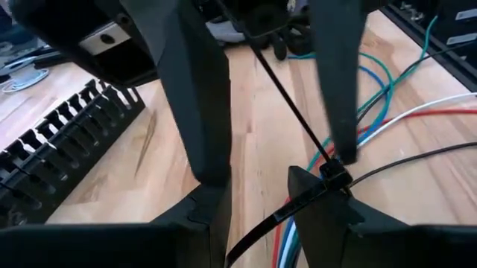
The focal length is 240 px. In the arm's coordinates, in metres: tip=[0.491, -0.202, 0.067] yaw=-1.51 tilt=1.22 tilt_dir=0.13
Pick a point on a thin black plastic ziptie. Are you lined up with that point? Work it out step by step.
Thin black plastic ziptie: pixel (317, 190)
Where the gripper would land, going straight down: (278, 243)
Gap right in the image ≈ 0.019 m
Gap up in the image ≈ -0.022 m, ignoring height (the point only appears above the landing spot because of the viewpoint)
Image right, in the arm's axes = (cos(yaw), sin(yaw)) = (cos(-1.51), sin(-1.51)) = (0.061, -0.998)
Image up, in the arm's axes = (-sin(yaw), cos(yaw)) = (0.998, 0.061)
Move = gap right × image right + gap up × image up = 0.019 × (0.061, -0.998) + (-0.022) × (0.998, 0.061) = (-0.021, -0.020) m
Target = tip + move = (0.491, -0.202) + (-0.021, -0.020) = (0.470, -0.222) m
Distance to move = √((-0.021)² + (-0.020)²) = 0.029 m
Lined up (within 0.02 m)? 0.029 ≥ 0.02, so no
